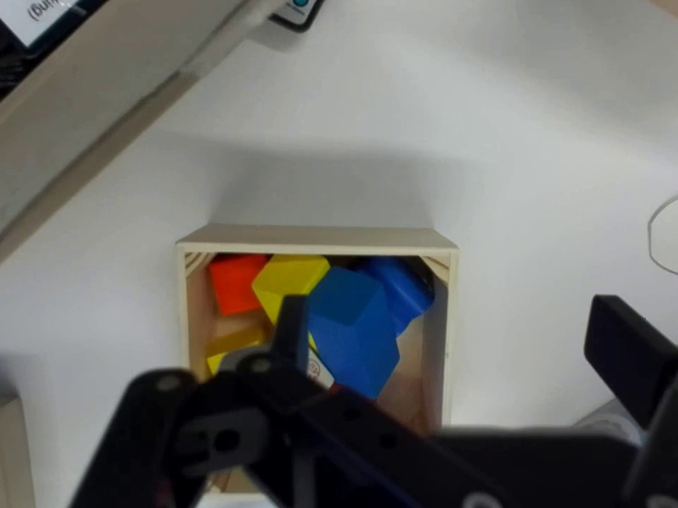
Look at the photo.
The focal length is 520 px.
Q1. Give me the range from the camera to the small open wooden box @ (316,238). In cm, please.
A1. 26.1 centimeters

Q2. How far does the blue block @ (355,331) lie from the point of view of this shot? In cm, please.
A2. 24.5 centimeters

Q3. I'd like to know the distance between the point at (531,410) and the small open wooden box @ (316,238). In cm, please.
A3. 18.3 centimeters

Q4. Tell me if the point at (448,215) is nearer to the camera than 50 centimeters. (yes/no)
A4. yes

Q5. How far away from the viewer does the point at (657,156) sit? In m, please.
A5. 0.295 meters

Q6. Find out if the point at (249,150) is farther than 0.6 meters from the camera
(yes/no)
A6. no

